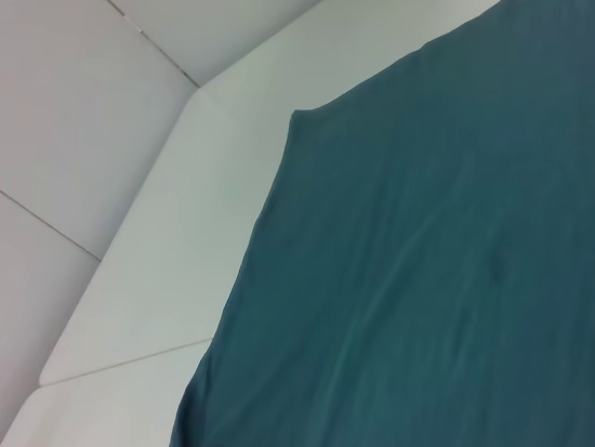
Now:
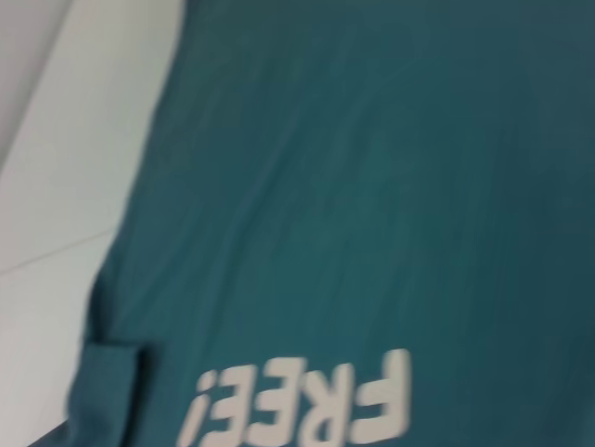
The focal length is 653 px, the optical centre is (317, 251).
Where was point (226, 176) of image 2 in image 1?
[338, 290]
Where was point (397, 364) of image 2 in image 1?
out of view
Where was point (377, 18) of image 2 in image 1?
[514, 135]
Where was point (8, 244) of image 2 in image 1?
[94, 347]
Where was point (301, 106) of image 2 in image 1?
[426, 221]
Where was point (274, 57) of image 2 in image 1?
[393, 171]
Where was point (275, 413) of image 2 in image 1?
out of view
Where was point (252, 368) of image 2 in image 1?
out of view
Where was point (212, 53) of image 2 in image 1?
[324, 166]
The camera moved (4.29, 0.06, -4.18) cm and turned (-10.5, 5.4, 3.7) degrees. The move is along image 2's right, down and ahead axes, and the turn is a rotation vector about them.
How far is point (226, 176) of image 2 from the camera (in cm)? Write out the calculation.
Match in image 1: (338, 290)
Lens distortion: small
With the camera's turn undone = (338, 290) rotated by (10.5, -5.4, -3.7) degrees = (275, 170)
Disparity in x = 275 - 226 = 49 px
Pixels from centre = 275 - 317 = -42 px
Depth = (focal length * move right - pixels from centre * move ahead) / disparity = (653 * 4.29 - (-42) * (-4.18)) / 49 = (2801.37 - 175.56) / 49 = 2625.81 / 49 = 53.6 cm
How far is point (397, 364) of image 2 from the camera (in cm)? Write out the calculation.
Match in image 1: out of view, so can't triangulate
Estimated depth ≈ 34.7 cm
